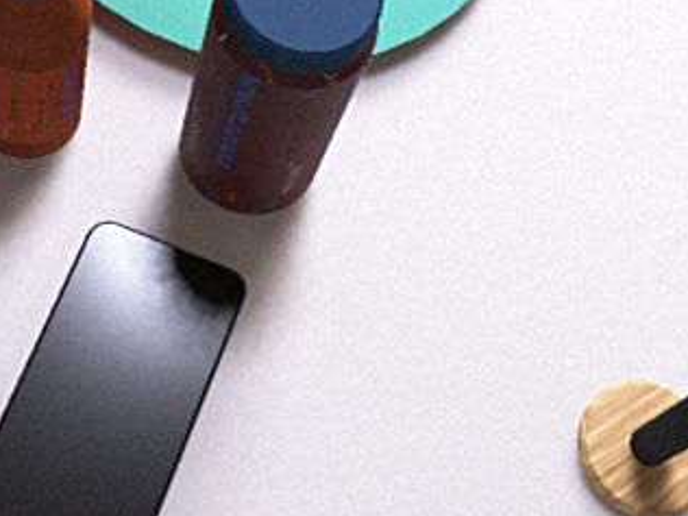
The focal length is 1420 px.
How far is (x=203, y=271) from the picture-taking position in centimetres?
59.6

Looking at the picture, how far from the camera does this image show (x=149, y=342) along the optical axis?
1.903ft

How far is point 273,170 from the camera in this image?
0.572 m

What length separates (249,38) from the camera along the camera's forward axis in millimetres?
494

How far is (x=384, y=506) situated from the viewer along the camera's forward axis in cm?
58.5

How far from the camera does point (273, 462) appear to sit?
582mm
